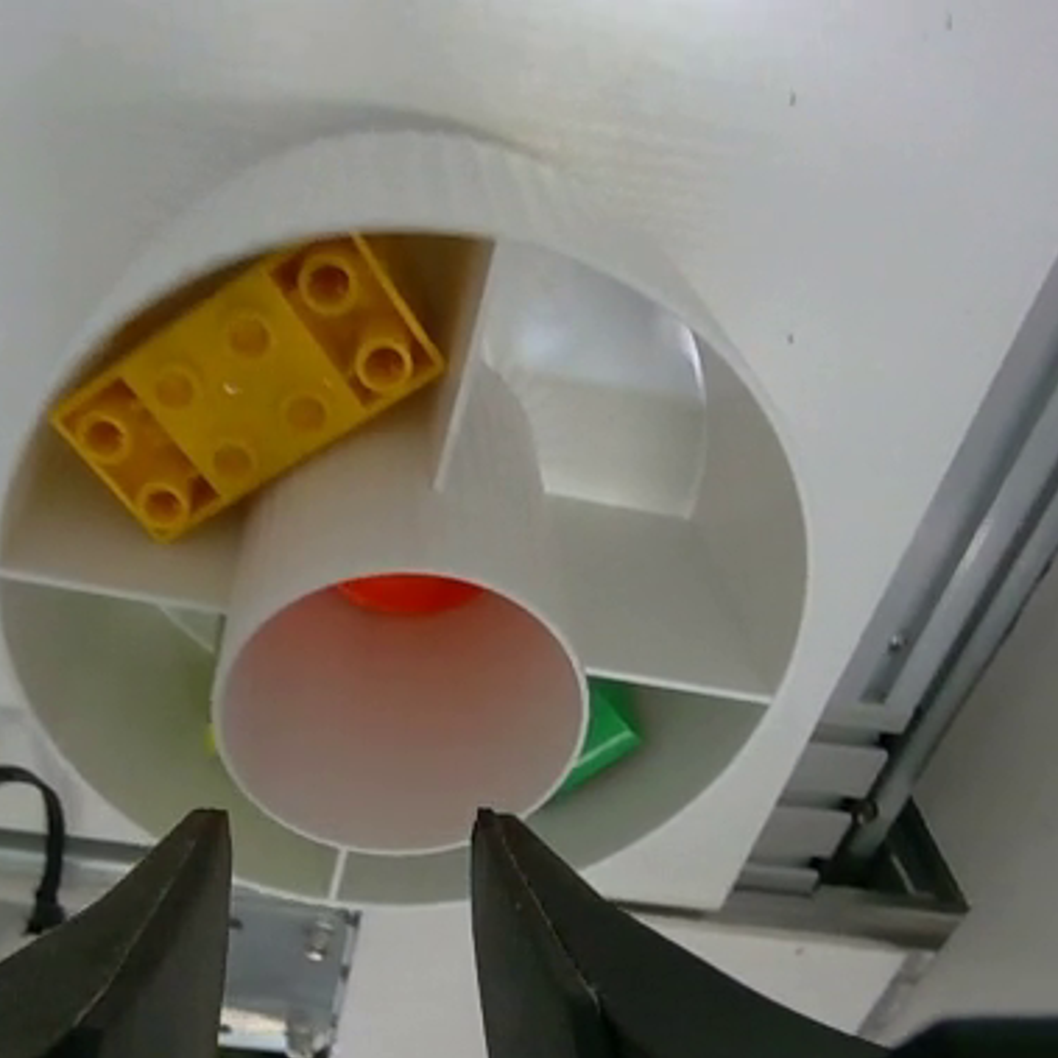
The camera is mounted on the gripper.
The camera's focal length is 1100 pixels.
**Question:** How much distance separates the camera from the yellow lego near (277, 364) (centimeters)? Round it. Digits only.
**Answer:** 19

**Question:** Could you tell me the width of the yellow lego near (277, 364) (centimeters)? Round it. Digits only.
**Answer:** 3

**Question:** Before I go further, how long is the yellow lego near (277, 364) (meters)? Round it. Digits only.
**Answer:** 0.06

